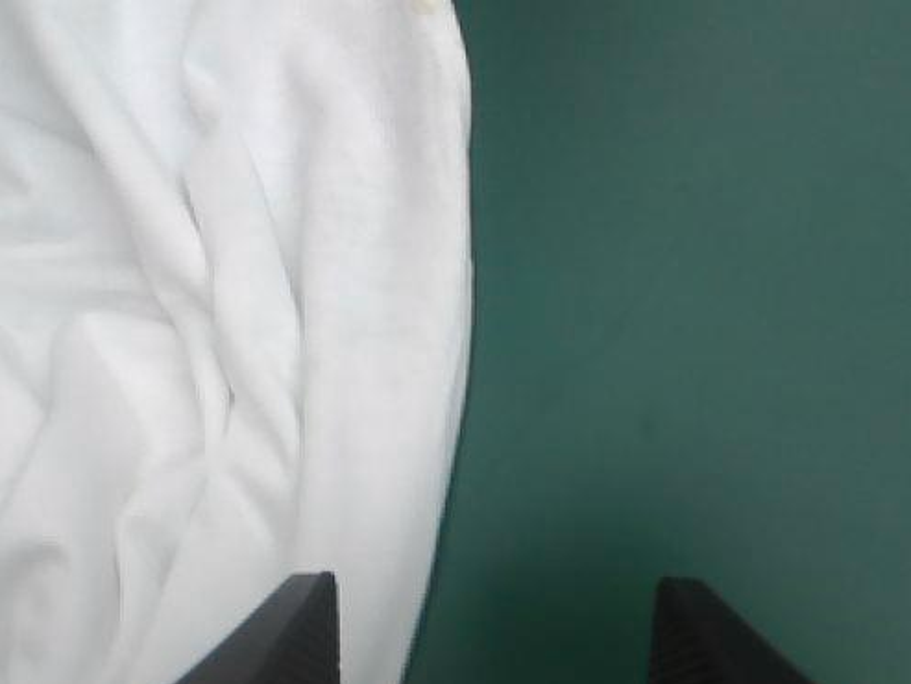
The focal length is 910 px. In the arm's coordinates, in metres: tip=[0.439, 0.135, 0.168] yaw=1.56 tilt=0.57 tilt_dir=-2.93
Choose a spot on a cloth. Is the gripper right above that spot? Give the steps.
Cloth: at (183, 220)
Going straight down, the gripper lands at: (537, 615)
Gap right in the image ≈ -0.084 m
Gap up in the image ≈ 0.090 m
Image right, in the arm's axes = (cos(yaw), sin(yaw)) = (cos(1.56), sin(1.56)) = (0.011, 1.000)
Image up, in the arm's axes = (-sin(yaw), cos(yaw)) = (-1.000, 0.011)
Move = gap right × image right + gap up × image up = -0.084 × (0.011, 1.000) + 0.090 × (-1.000, 0.011) = (-0.091, -0.083) m
Target = tip + move = (0.439, 0.135) + (-0.091, -0.083) = (0.348, 0.052) m
Length of the move = √((-0.091)² + (-0.083)²) = 0.123 m
Lined up (within 0.02 m)? 0.123 ≥ 0.02, so no
